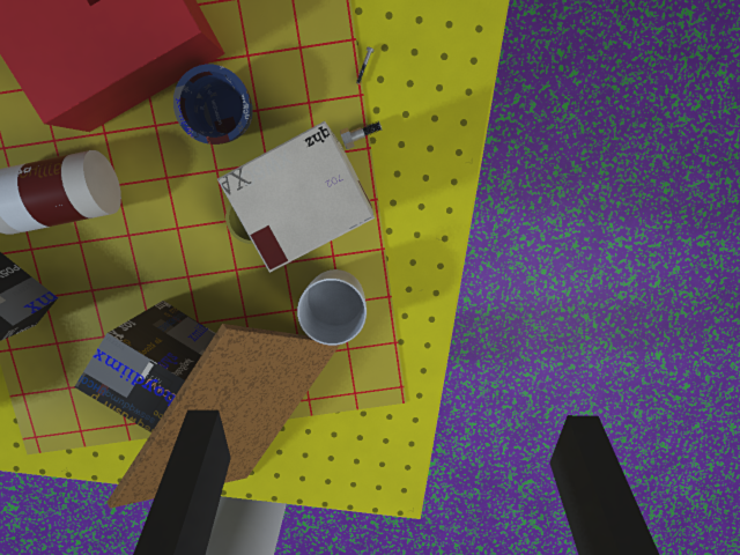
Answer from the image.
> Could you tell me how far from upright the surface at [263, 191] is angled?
About 90 degrees
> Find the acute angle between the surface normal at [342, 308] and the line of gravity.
About 0 degrees
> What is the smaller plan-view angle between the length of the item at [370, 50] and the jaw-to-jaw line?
About 69 degrees
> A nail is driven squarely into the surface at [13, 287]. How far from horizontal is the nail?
About 21 degrees
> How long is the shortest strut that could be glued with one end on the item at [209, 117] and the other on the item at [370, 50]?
About 7.5 cm
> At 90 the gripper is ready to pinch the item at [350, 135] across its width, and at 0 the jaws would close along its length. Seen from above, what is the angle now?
About 22 degrees
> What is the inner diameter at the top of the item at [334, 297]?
About 4.5 cm
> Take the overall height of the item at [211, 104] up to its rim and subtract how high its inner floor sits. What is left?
About 3.2 cm
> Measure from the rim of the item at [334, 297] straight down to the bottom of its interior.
About 4.0 cm
